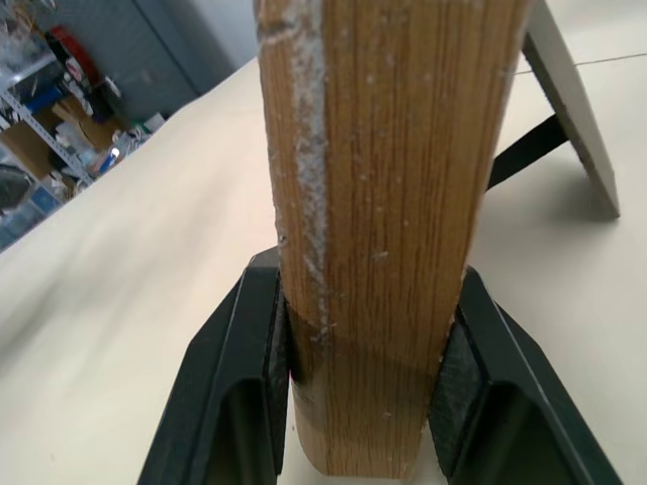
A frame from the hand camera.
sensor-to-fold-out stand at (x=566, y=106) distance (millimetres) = 92
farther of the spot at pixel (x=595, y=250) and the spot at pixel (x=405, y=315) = spot at pixel (x=595, y=250)
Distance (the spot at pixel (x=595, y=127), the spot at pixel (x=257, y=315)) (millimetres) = 108
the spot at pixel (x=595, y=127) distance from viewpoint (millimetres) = 110
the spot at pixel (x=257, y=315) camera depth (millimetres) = 63
